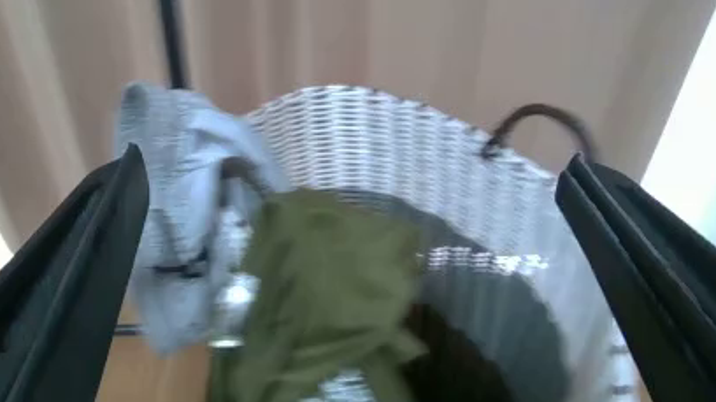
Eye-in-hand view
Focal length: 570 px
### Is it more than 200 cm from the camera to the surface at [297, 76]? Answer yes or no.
No

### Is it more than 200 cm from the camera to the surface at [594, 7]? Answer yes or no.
No

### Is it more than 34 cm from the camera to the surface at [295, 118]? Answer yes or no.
Yes

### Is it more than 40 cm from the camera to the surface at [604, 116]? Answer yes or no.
Yes

